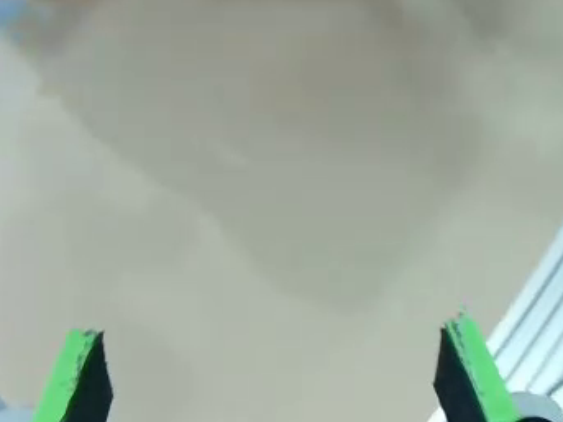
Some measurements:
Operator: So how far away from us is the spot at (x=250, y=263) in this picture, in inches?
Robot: 21.4 in
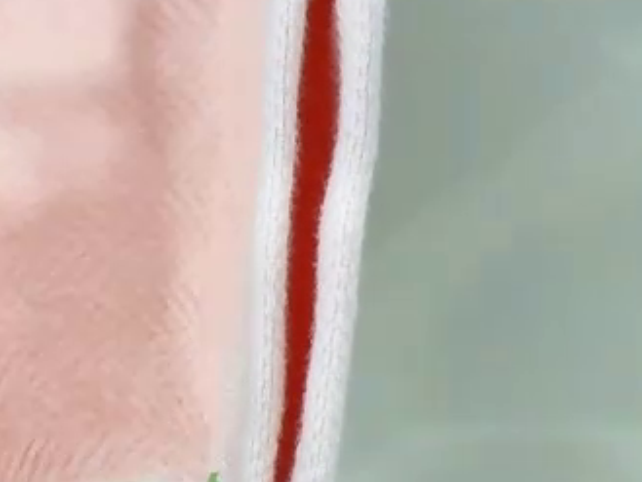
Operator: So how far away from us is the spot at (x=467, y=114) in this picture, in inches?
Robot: 16.9 in
